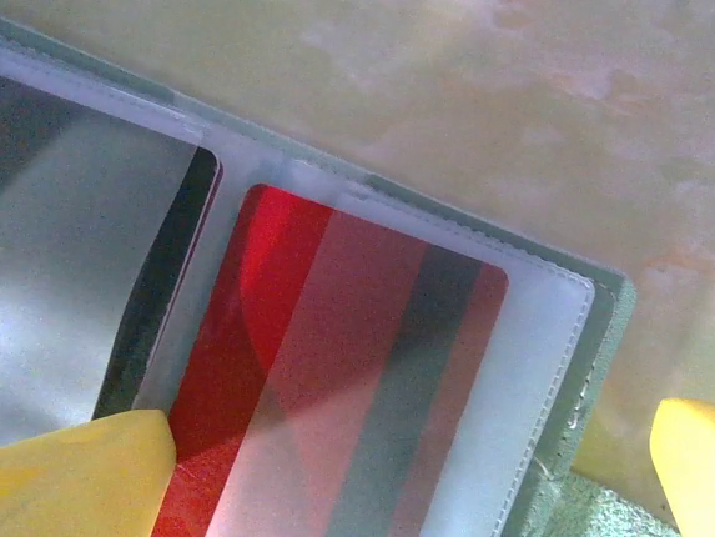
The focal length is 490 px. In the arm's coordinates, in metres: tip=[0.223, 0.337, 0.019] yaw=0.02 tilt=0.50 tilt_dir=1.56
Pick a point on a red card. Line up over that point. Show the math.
Red card: pixel (312, 375)
Going straight down, the gripper lands at: (411, 424)
Error right in the image ~ -0.019 m
Error up in the image ~ 0.010 m
Image right, in the arm's axes = (cos(yaw), sin(yaw)) = (cos(0.02), sin(0.02)) = (1.000, 0.020)
Image up, in the arm's axes = (-sin(yaw), cos(yaw)) = (-0.020, 1.000)
Move = error right * image right + error up * image up = -0.019 * (1.000, 0.020) + 0.010 * (-0.020, 1.000) = (-0.019, 0.010) m
Goal = tip + move = (0.223, 0.337) + (-0.019, 0.010) = (0.204, 0.347) m
Distance to move = sqrt((-0.019)**2 + 0.010**2) = 0.021 m
Lined up already (within 0.02 m)? 0.021 >= 0.02, so no
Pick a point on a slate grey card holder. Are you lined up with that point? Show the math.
Slate grey card holder: pixel (602, 351)
Going straight down, the gripper lands at: (411, 424)
Error right in the image ~ 0.040 m
Error up in the image ~ 0.011 m
Image right, in the arm's axes = (cos(yaw), sin(yaw)) = (cos(0.02), sin(0.02)) = (1.000, 0.020)
Image up, in the arm's axes = (-sin(yaw), cos(yaw)) = (-0.020, 1.000)
Move = error right * image right + error up * image up = 0.040 * (1.000, 0.020) + 0.011 * (-0.020, 1.000) = (0.040, 0.012) m
Goal = tip + move = (0.223, 0.337) + (0.040, 0.012) = (0.263, 0.349) m
Distance to move = sqrt(0.040**2 + 0.012**2) = 0.042 m
Lined up (within 0.02 m)? 0.042 >= 0.02, so no
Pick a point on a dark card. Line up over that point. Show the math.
Dark card: pixel (87, 275)
Going straight down, the gripper lands at: (411, 424)
Error right in the image ~ -0.062 m
Error up in the image ~ 0.031 m
Image right, in the arm's axes = (cos(yaw), sin(yaw)) = (cos(0.02), sin(0.02)) = (1.000, 0.020)
Image up, in the arm's axes = (-sin(yaw), cos(yaw)) = (-0.020, 1.000)
Move = error right * image right + error up * image up = -0.062 * (1.000, 0.020) + 0.031 * (-0.020, 1.000) = (-0.063, 0.030) m
Goal = tip + move = (0.223, 0.337) + (-0.063, 0.030) = (0.160, 0.367) m
Distance to move = sqrt((-0.063)**2 + 0.030**2) = 0.070 m
Lined up already (within 0.02 m)? 0.070 >= 0.02, so no
